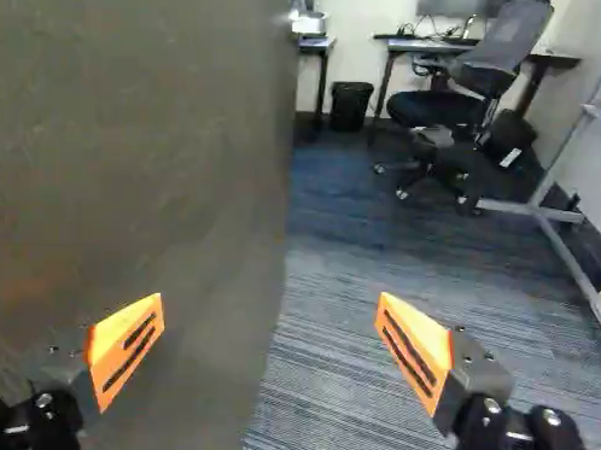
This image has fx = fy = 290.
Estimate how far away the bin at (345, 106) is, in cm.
269.9
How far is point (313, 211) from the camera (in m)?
1.753
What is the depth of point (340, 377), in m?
0.996
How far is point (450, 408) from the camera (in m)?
0.112
